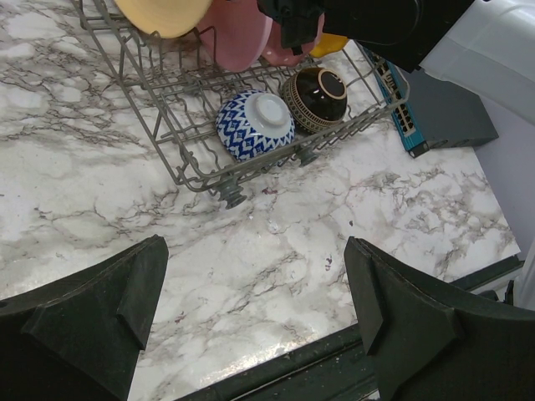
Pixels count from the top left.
Distance from the claw tips to the plain pink plate at (242, 27) is estimated at 15 in.
Ignoring sideways offset, the plain yellow plate at (170, 17) is ahead of the fingertips along the approach axis by 15 in.
Taken left-right from the claw, the plain yellow plate at (170, 17) is located 5 in to the left.
